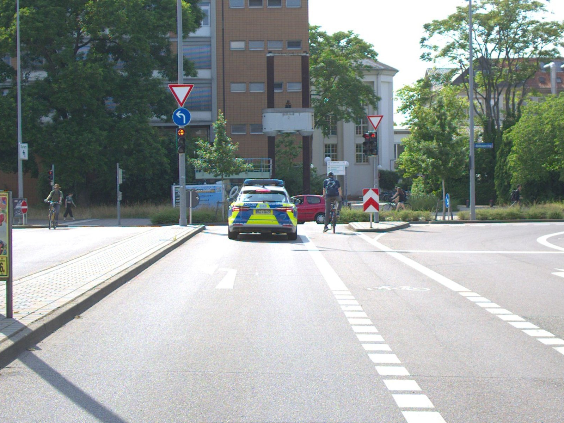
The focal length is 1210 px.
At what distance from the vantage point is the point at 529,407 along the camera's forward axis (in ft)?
28.4

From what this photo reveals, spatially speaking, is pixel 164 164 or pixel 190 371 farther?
pixel 164 164

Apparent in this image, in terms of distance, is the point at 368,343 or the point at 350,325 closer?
the point at 368,343

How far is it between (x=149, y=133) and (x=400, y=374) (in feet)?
224

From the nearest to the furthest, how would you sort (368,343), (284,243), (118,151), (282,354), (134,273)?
(282,354) < (368,343) < (134,273) < (284,243) < (118,151)

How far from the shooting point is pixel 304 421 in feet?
26.3

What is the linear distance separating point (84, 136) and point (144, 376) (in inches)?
2666

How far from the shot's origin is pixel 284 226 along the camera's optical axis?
31.7 meters

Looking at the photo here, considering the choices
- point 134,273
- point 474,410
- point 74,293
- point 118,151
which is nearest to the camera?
point 474,410

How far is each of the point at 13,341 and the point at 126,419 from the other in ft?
9.48

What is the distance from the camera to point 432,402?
8.76 metres

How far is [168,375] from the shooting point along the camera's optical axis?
970cm

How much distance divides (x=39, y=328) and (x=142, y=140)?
219 ft

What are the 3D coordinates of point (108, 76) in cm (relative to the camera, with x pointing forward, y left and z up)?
(7639, 1104, 851)

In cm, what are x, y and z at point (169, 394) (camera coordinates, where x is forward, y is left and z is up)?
(893, 84, -134)

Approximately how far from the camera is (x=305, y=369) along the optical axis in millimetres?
10225

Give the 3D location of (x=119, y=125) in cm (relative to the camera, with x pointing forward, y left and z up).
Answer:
(7833, 1057, 557)

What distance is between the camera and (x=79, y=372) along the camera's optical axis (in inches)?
385

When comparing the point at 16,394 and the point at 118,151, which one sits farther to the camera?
the point at 118,151

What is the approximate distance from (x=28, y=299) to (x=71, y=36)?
63361 mm

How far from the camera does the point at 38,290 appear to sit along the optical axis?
15267mm

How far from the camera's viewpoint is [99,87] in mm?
76070

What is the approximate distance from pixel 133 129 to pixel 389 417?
70.8m
